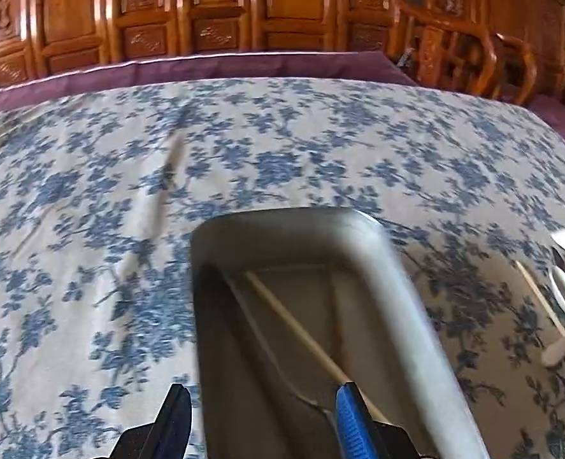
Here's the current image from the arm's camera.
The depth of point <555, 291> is 27 cm.
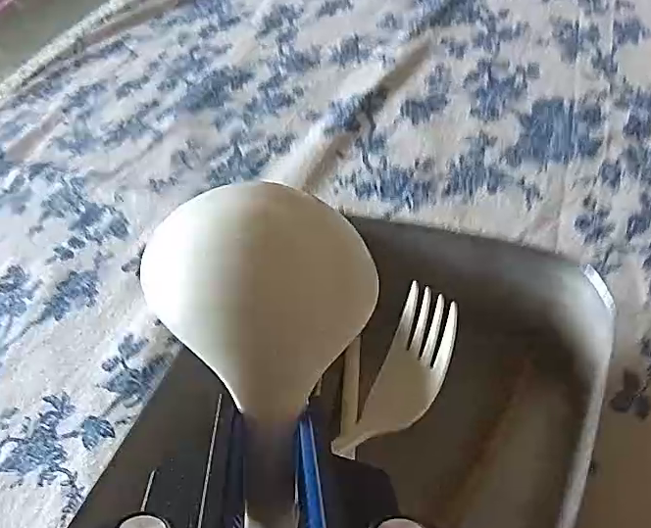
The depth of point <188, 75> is 42 cm.
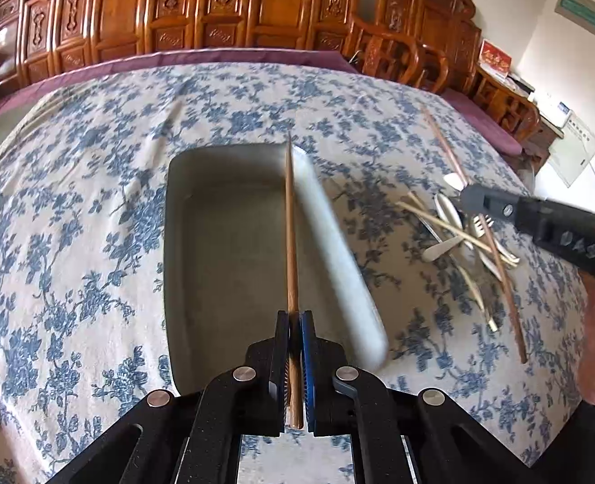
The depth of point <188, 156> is 22 cm.
